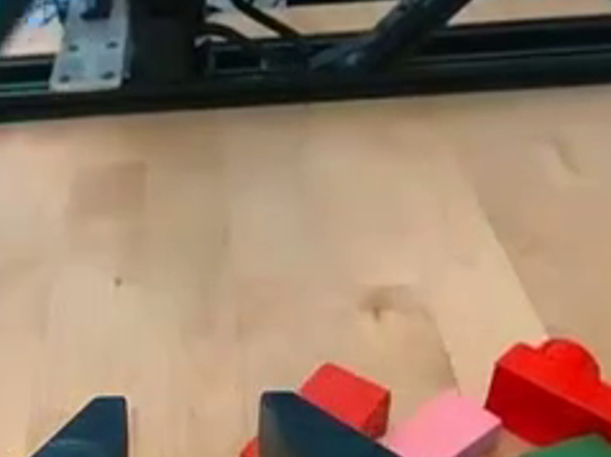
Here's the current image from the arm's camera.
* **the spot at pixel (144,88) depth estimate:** 57.8 cm
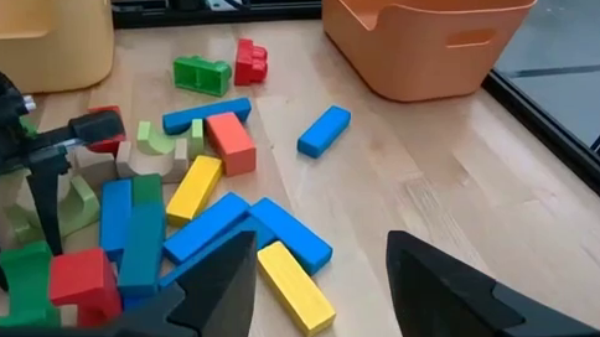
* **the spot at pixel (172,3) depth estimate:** 59.4 cm
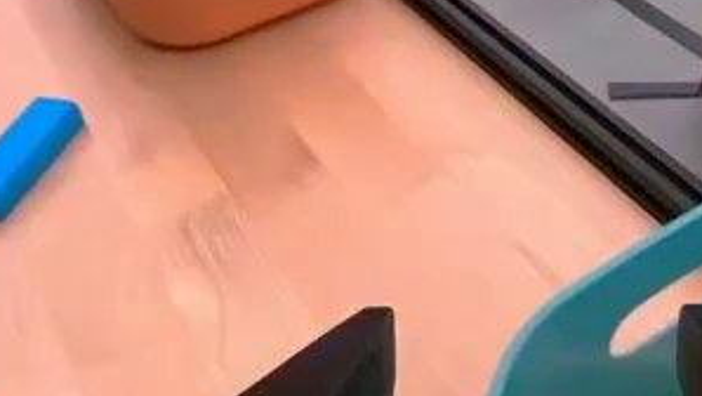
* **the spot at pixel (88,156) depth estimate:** 42.2 cm
